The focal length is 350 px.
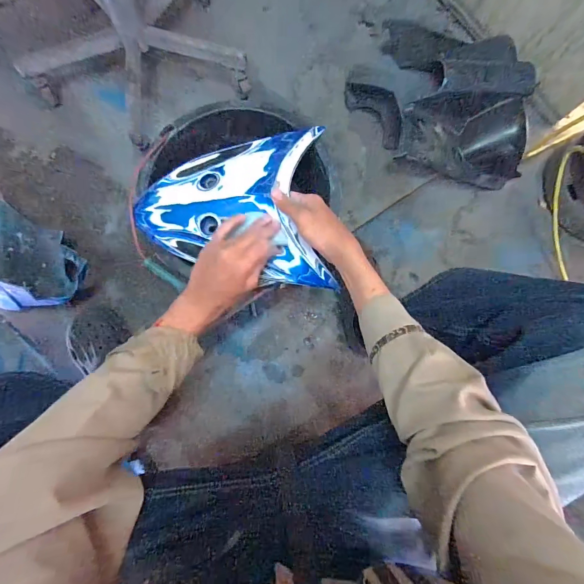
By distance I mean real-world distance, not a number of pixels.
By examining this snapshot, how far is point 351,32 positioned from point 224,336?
34.81 inches

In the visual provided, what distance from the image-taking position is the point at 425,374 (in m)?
0.35

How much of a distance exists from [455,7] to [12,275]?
1.30m

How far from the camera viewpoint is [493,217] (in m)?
0.86

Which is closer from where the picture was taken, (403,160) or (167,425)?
(167,425)

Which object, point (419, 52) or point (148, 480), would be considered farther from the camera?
point (419, 52)

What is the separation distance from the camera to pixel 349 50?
922 millimetres

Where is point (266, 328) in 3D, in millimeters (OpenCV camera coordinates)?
(-59, 85, 806)

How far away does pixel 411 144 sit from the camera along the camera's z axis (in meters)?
0.83

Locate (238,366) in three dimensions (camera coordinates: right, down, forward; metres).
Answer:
(-0.121, 0.171, 0.791)

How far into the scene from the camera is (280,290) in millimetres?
813

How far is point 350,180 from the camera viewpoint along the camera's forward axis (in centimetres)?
84.0

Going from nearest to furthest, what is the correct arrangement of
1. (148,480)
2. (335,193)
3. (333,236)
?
(148,480), (333,236), (335,193)

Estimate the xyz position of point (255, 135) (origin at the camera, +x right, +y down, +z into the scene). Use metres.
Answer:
(-0.062, -0.268, 0.593)

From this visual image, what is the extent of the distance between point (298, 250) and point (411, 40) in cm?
72.2

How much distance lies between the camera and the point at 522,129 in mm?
801

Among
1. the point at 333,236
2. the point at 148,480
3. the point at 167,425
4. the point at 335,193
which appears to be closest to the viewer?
the point at 148,480

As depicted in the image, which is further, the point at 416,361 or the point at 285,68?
the point at 285,68

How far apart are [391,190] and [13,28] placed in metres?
1.22

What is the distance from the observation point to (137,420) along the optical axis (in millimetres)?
373

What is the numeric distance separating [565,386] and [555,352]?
0.03 metres

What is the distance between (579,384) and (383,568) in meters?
0.25

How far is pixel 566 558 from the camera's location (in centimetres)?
21.9
